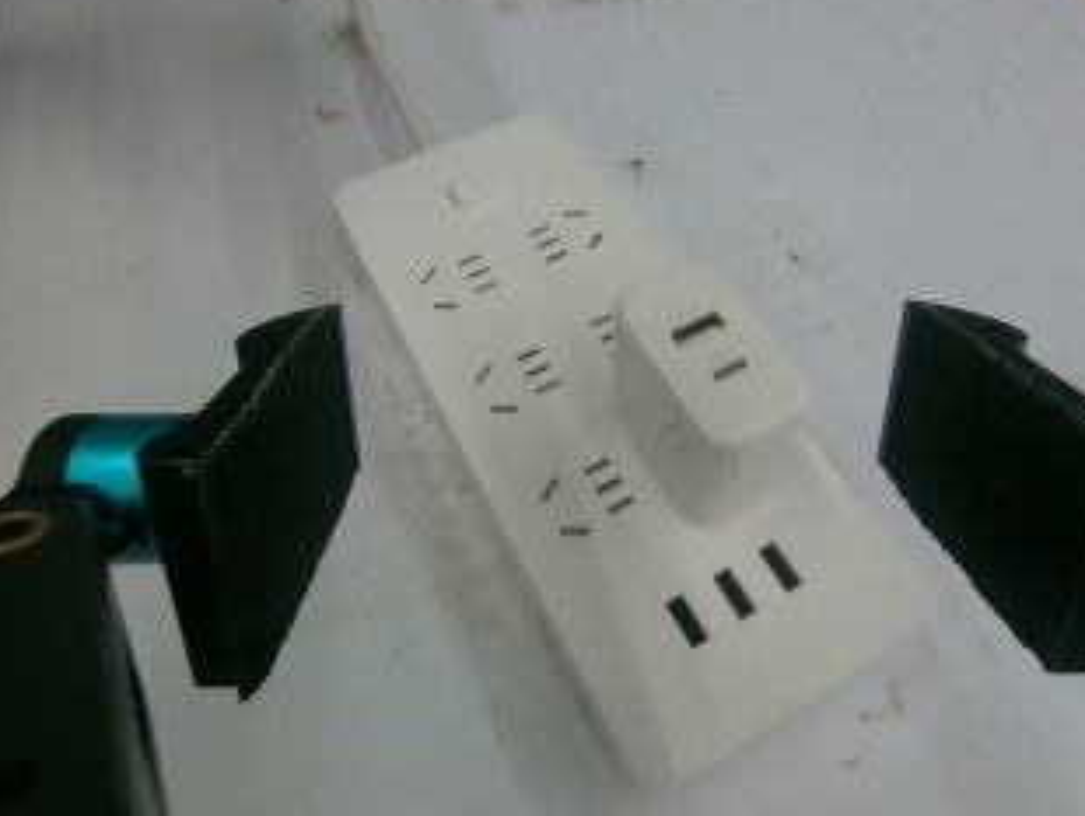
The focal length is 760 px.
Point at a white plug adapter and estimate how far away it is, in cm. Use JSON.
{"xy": [712, 390], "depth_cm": 16.4}
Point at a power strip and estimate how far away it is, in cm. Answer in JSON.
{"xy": [726, 593], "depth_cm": 19.0}
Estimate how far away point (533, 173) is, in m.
0.268
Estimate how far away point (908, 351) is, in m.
0.111
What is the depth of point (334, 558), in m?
0.230
